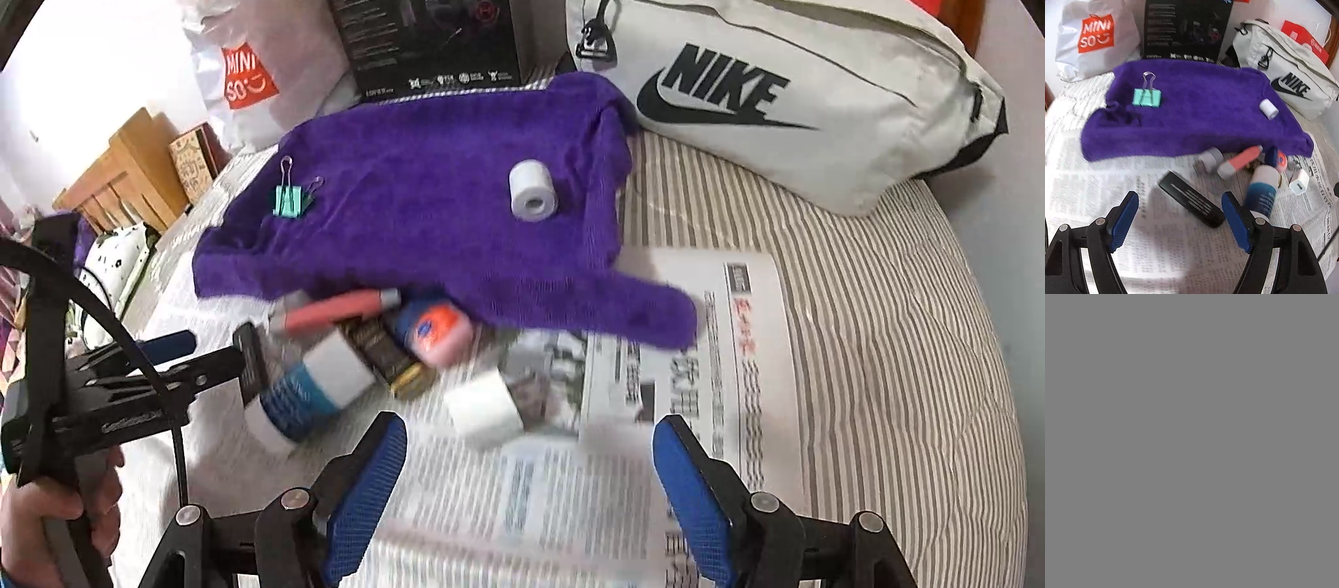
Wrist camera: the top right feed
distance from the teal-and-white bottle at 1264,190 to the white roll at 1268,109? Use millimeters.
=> About 173 mm.
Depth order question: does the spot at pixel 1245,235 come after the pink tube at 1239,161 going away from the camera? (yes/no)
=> No.
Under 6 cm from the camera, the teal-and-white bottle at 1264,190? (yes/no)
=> No.
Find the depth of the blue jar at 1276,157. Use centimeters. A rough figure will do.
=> Roughly 17 cm from the viewpoint.
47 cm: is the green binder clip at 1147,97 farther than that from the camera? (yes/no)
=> No.
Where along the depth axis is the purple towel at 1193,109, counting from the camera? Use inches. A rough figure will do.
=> Close to 8 in.
